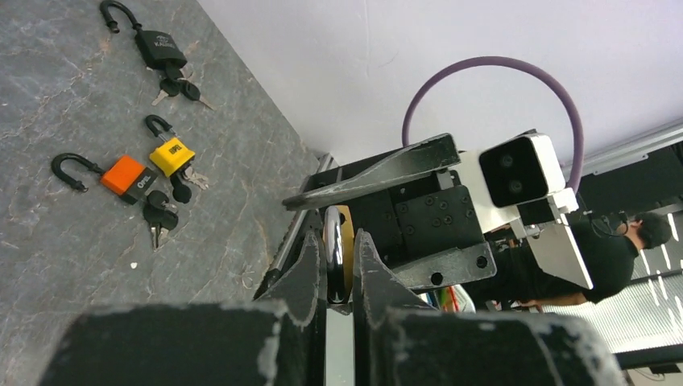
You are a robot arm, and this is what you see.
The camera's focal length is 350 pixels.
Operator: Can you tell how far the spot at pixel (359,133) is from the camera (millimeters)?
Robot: 808 millimeters
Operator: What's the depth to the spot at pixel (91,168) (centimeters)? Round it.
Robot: 36 centimeters
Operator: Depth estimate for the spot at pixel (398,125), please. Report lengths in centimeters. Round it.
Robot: 78 centimeters
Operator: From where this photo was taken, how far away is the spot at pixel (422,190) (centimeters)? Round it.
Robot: 24 centimeters
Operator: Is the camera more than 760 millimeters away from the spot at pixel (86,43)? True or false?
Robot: False
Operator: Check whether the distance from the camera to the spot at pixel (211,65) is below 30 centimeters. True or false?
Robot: False
